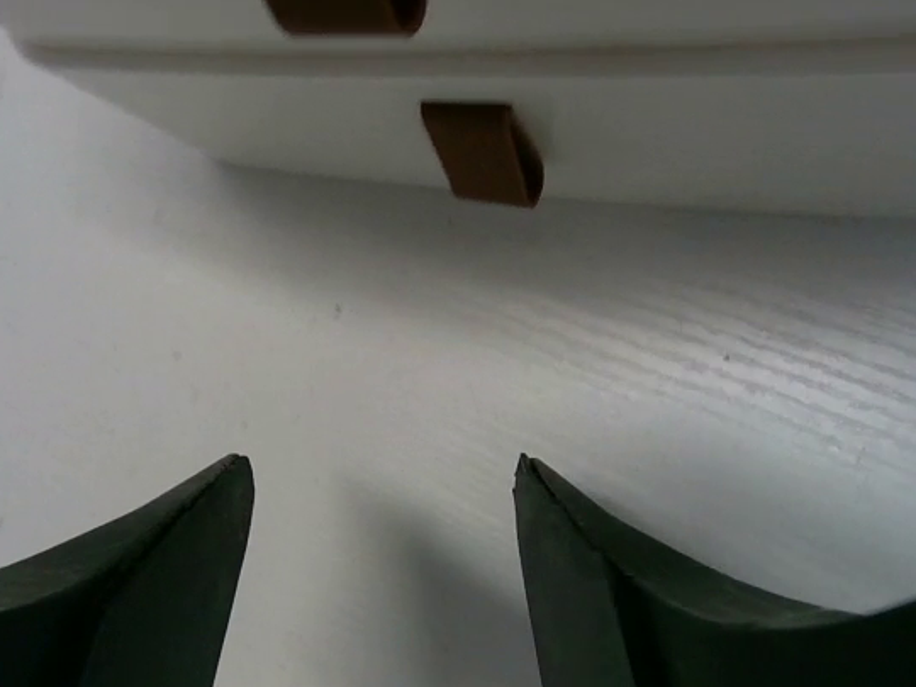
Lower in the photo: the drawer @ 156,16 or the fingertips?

In the photo, the fingertips appear lower than the drawer @ 156,16.

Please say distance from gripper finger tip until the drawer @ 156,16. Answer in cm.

Around 10.6 cm, I'd say.

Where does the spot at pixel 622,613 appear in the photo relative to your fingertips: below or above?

The spot at pixel 622,613 appears below the fingertips in the photo.

